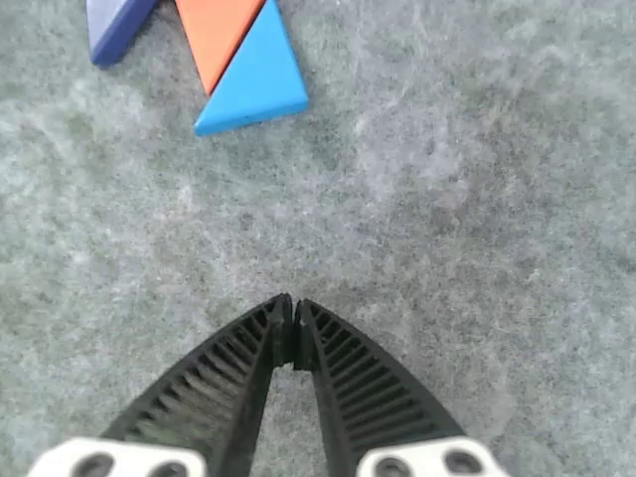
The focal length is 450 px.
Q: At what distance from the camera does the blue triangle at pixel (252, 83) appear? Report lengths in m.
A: ~0.128 m
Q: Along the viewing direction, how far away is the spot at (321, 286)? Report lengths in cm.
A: ~13.6 cm
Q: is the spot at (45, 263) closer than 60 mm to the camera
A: no
